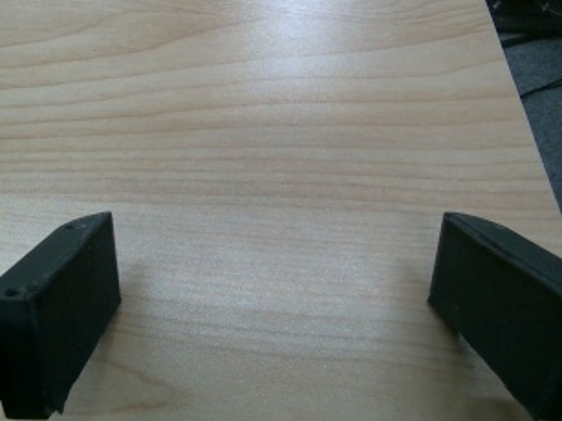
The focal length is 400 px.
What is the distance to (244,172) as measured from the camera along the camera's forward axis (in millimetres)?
120

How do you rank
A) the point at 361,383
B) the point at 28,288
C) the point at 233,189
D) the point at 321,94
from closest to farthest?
the point at 28,288 < the point at 361,383 < the point at 233,189 < the point at 321,94

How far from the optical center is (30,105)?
0.125 m

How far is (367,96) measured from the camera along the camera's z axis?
13.8 cm

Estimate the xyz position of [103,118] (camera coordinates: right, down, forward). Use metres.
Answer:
(-0.058, -0.030, 0.125)

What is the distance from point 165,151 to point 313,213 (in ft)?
0.162

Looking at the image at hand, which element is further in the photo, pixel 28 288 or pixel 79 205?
pixel 79 205

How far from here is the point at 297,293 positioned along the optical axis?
10.3 cm

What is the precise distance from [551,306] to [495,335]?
0.014 metres

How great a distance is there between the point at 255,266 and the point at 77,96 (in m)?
0.085

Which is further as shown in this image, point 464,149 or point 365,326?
point 464,149

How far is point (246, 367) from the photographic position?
94 millimetres

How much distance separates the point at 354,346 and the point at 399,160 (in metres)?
0.059

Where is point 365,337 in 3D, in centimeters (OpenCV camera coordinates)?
(2.0, 3.1, 10.0)

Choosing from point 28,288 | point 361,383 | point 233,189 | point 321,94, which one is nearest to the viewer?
point 28,288

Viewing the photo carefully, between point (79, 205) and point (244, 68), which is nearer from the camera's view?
point (79, 205)

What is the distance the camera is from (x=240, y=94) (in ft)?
0.442

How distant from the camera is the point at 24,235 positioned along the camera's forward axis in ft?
0.340

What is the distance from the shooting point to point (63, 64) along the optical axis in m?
0.135

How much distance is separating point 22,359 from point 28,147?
0.277 feet

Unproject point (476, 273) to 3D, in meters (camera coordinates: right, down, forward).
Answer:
(0.036, 0.012, 0.078)

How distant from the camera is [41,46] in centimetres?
13.9
